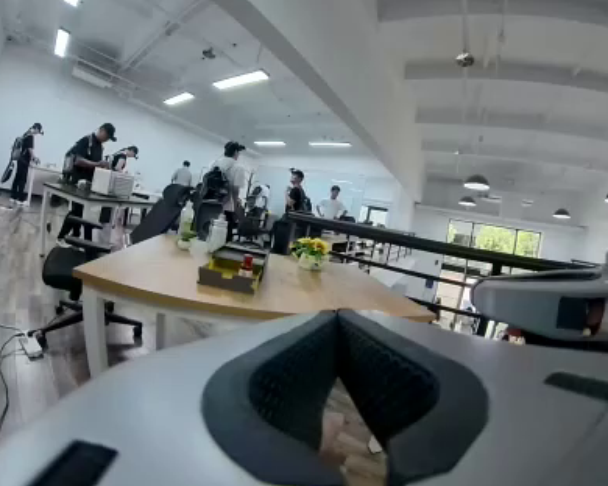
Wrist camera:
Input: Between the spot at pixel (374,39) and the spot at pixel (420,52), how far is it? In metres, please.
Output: 1.03
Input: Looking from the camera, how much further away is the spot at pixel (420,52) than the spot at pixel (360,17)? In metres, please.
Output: 0.77
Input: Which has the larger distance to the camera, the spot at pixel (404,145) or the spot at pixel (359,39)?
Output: spot at pixel (404,145)
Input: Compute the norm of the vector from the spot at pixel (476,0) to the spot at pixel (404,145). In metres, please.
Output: 2.92
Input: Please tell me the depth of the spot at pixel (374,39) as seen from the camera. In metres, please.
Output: 2.09
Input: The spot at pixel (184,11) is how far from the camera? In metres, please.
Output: 2.16
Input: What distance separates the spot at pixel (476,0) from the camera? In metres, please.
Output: 1.23
